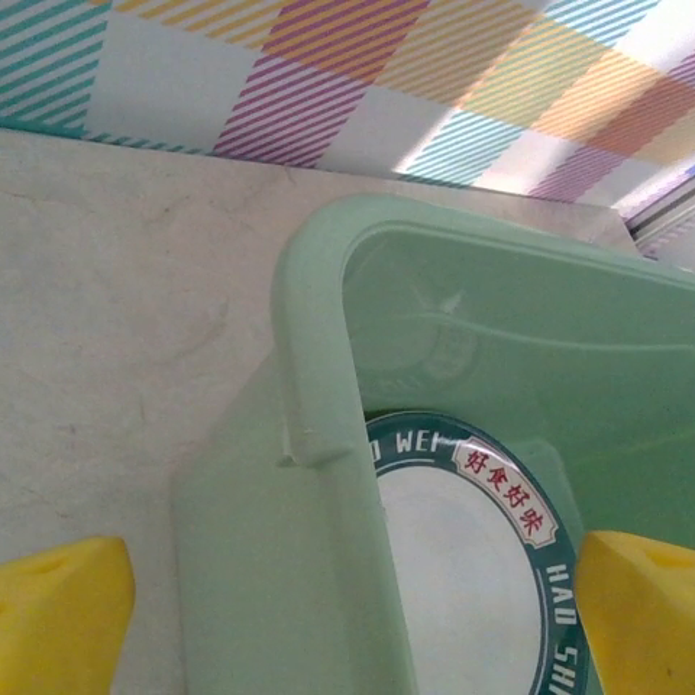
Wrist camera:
end effector lateral offset to the mint-green plastic bin @ (653, 391): Right 19.7 centimeters
approach-axis distance from the fingertips to the mint-green plastic bin @ (653, 391): 24.7 centimeters
